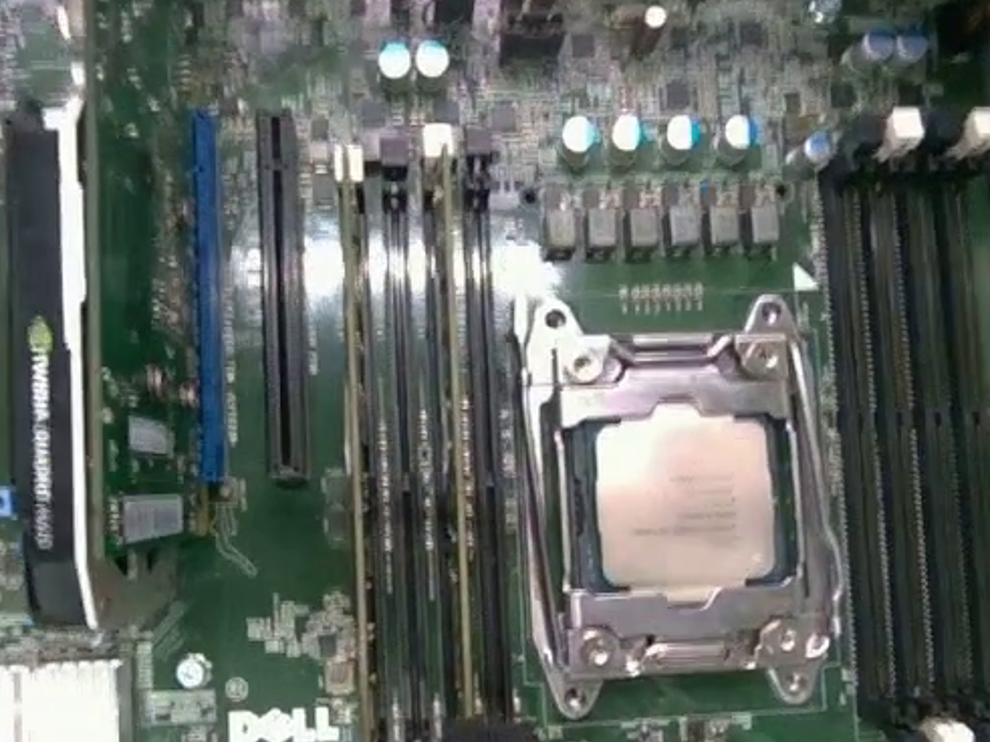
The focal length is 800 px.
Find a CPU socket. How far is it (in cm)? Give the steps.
Position in the image: (680, 541)
Edge pixels: (667, 335), (689, 671)
Size in the image = √((689 - 667)² + (671 - 335)²) = 337 px
True size ≈ 8.3 cm
Distance = focal length · true size / size in the image = 800 · 8.3 / 337 = 19.7 cm
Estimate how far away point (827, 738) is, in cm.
19.9
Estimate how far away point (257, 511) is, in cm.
19.7
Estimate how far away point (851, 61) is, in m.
0.21
